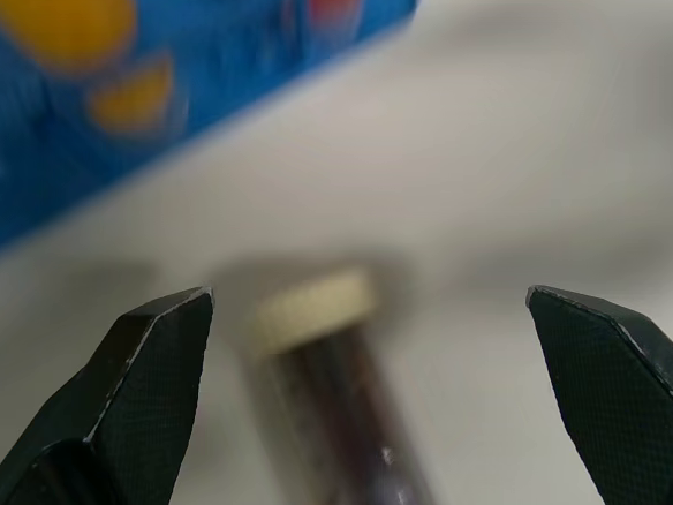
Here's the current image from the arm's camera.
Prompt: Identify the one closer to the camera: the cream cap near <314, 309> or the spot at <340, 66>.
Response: The cream cap near <314, 309>.

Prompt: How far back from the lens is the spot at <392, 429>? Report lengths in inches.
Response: ~4.8 inches.

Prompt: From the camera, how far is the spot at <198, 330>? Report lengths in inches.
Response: ~3.6 inches.

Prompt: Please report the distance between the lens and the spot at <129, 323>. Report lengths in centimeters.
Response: ~7.3 centimeters.

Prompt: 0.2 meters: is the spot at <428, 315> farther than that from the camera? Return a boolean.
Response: False

